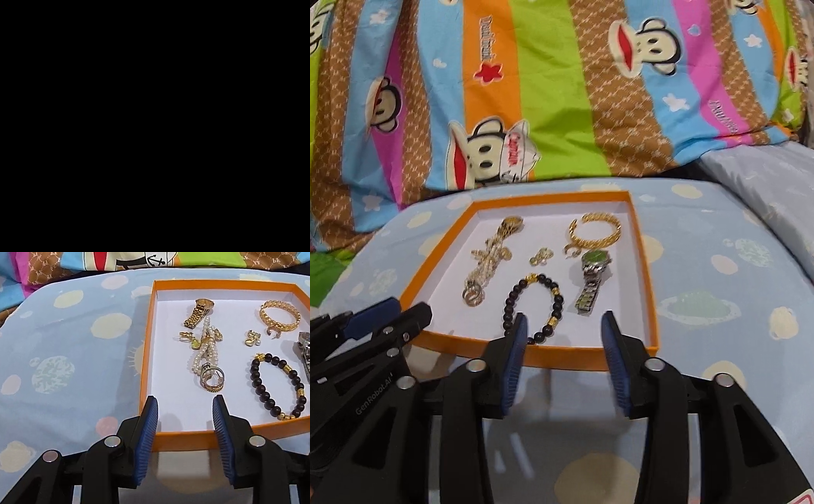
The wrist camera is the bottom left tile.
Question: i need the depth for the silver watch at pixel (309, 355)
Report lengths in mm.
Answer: 170 mm or so.

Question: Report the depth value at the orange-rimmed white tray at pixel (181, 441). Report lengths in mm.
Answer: It's 134 mm away.

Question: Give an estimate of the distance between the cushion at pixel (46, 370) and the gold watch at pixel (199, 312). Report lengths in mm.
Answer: My estimate is 183 mm.

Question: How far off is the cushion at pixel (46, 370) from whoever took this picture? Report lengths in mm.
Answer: Roughly 208 mm.

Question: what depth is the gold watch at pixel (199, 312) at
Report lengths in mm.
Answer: Approximately 233 mm.

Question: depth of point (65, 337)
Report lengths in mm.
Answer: About 241 mm.

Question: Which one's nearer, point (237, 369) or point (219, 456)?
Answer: I'd say point (219, 456).

